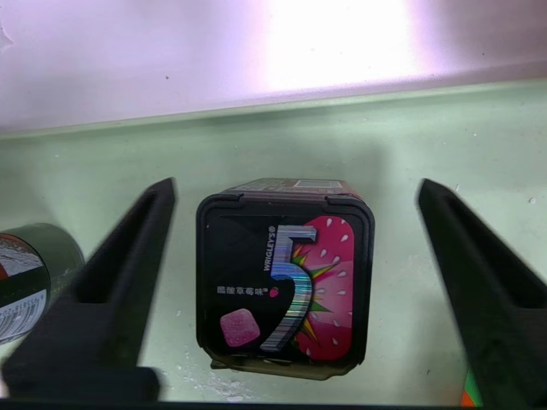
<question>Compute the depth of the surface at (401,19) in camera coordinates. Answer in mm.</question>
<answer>Approx. 152 millimetres.</answer>
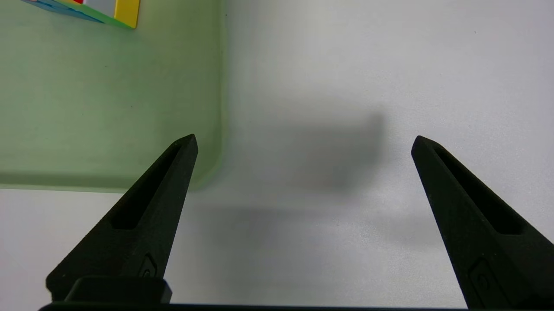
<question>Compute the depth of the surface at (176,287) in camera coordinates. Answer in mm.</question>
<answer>Approx. 182 millimetres.</answer>
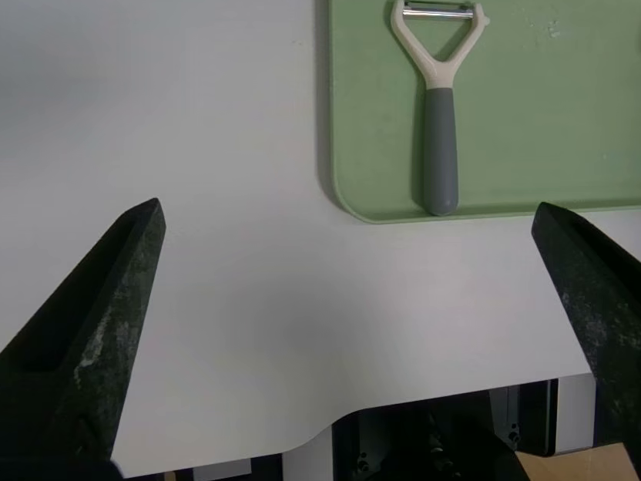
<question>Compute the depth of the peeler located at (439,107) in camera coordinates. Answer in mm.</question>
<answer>Approx. 329 millimetres.</answer>
